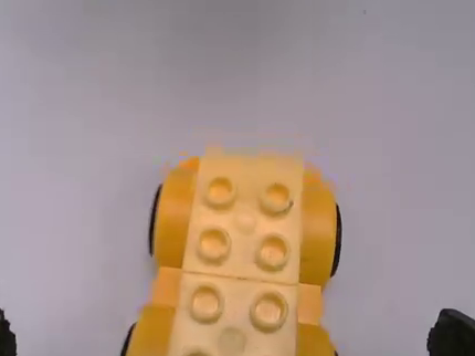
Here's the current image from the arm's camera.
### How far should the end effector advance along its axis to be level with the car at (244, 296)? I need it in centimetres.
2.1 centimeters

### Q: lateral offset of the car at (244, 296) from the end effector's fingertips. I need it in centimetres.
0.8 centimeters to the right

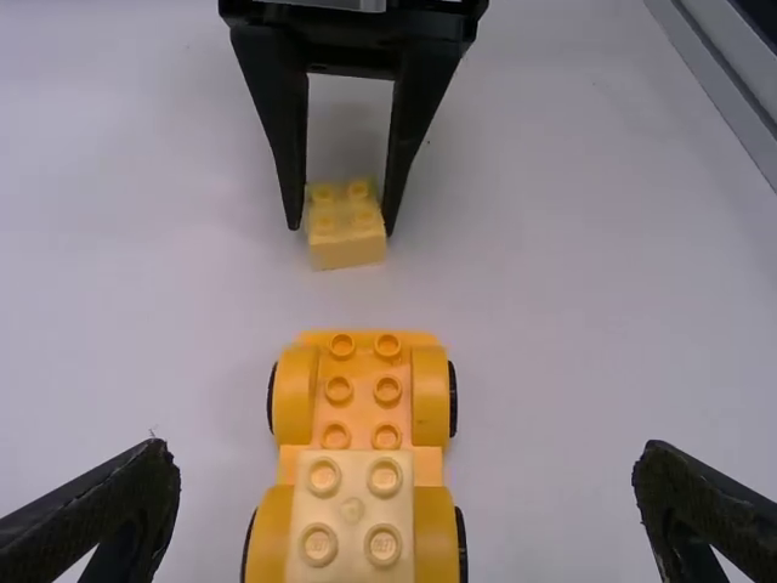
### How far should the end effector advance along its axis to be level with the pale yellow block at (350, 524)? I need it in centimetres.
1.2 centimeters

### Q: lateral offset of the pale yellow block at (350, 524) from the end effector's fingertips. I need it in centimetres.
1.3 centimeters to the left

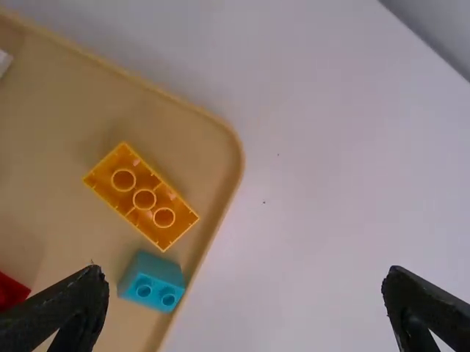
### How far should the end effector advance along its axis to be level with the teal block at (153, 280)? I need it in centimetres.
6.0 centimeters

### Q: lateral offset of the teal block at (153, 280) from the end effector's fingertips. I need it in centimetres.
5.5 centimeters to the left

